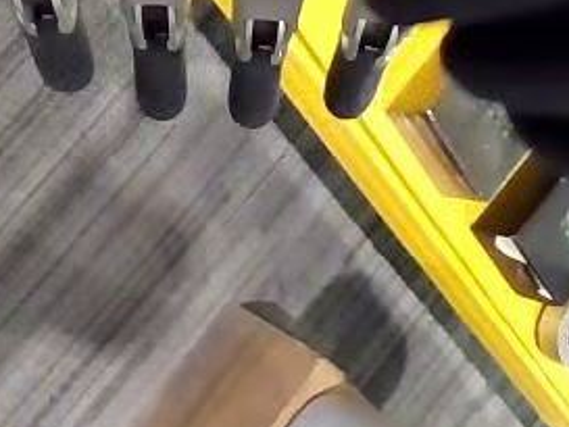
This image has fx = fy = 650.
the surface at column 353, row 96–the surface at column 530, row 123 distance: 0.099 m.
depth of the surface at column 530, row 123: 0.074 m.
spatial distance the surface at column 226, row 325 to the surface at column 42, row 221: 0.223 m.
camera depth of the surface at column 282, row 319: 0.770 m.
